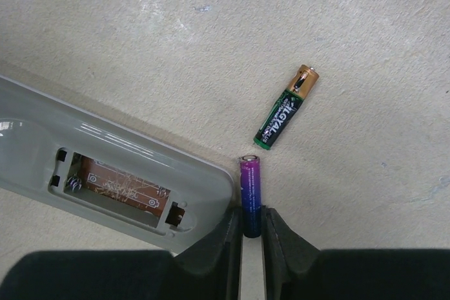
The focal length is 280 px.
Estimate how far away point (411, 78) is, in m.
0.14
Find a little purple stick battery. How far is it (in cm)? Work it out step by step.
Position in the image: (250, 163)
Edge pixels: (249, 155), (252, 237)
Size in the image = √((252 - 249)² + (237 - 155)²) = 82 px
Physical size ≈ 4.3 cm
Distance from the camera = focal length · physical size / size in the image = 280 · 4.3 / 82 = 14.7 cm
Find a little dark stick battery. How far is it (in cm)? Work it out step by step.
Position in the image: (288, 104)
Edge pixels: (258, 145), (313, 68)
Size in the image = √((313 - 258)² + (145 - 68)²) = 95 px
Physical size ≈ 4.2 cm
Distance from the camera = focal length · physical size / size in the image = 280 · 4.2 / 95 = 12.4 cm
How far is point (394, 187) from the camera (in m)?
0.15
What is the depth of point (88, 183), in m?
0.13
